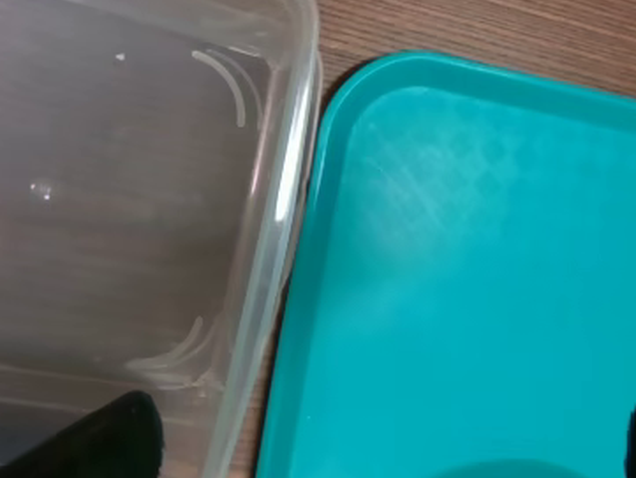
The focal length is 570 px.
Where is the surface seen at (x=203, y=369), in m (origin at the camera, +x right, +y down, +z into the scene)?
(-0.053, 0.061, 0.281)

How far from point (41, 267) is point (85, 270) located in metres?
0.018

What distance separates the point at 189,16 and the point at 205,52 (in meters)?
0.016

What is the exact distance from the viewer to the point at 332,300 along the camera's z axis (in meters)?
0.284

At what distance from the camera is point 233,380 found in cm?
18.6

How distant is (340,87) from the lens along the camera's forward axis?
0.272 m

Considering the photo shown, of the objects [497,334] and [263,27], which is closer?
[263,27]

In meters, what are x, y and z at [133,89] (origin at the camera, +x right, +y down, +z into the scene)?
(-0.080, -0.066, 0.263)

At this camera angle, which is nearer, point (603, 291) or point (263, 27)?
point (263, 27)

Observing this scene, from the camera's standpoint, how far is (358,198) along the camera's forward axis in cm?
27.7

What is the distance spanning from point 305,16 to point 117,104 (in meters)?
0.128

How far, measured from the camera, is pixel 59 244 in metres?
0.271

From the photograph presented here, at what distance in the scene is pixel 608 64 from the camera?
27.9 centimetres

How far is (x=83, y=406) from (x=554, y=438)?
0.782 ft

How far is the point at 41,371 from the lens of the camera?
0.278 metres

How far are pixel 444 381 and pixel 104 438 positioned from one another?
235 millimetres

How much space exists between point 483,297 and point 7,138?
23.1 cm

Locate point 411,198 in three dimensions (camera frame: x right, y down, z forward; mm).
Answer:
(46, -20, 279)

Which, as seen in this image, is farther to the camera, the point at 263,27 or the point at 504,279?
the point at 504,279

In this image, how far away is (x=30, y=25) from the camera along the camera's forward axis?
25.7cm

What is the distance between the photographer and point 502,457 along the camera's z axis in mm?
302
